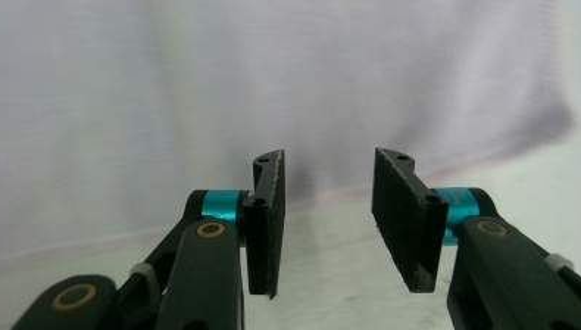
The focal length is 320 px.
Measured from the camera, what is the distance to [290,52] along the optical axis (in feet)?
0.421

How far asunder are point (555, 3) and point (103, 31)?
18.7 centimetres

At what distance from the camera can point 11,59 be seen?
0.122 meters

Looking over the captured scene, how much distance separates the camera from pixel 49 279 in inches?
5.03

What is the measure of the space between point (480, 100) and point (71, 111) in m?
0.167

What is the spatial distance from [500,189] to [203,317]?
5.43 inches

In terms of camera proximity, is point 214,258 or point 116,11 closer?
point 214,258

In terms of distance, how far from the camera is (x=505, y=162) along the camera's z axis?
13.7cm

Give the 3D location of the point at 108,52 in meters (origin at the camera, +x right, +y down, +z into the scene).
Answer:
(-0.070, -0.043, 0.124)

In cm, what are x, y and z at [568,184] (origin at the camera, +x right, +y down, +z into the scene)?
(12.5, 0.9, 14.0)

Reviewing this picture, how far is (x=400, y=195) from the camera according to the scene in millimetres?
85

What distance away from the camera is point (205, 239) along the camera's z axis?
6.8 cm

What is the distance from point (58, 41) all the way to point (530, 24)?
0.193m

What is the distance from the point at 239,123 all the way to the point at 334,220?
5.6cm

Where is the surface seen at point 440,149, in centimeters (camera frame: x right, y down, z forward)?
(6.4, -0.7, 13.5)

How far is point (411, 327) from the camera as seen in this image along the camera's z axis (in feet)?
0.453

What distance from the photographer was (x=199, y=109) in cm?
12.7

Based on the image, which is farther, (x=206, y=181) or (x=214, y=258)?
(x=206, y=181)

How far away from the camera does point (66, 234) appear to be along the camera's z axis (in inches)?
5.00

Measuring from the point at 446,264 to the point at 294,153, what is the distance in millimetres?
77

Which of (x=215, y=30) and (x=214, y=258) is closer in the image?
(x=214, y=258)
